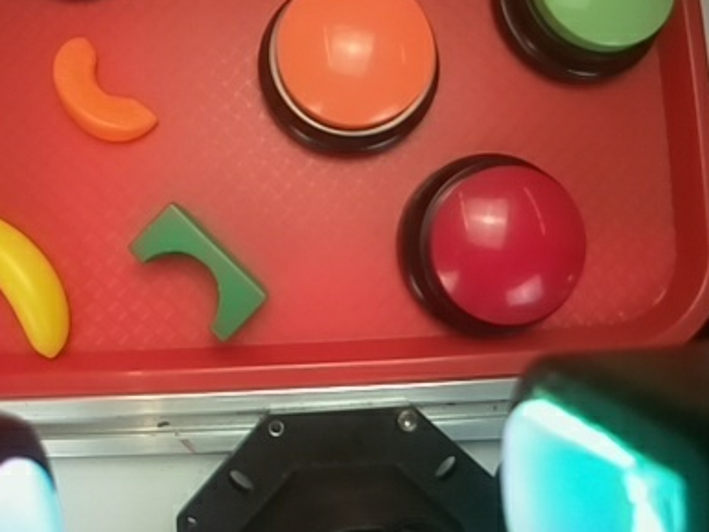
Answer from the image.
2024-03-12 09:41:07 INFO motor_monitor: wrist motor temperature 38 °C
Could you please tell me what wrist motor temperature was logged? The logged wrist motor temperature was 38 °C.
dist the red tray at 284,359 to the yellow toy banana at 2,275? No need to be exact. 13 cm
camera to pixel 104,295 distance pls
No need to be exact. 29 cm
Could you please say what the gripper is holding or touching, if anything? The gripper doesn't appear to be holding or touching anything.
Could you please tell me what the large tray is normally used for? Holding or carrying items
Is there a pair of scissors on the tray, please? No, there isn't.
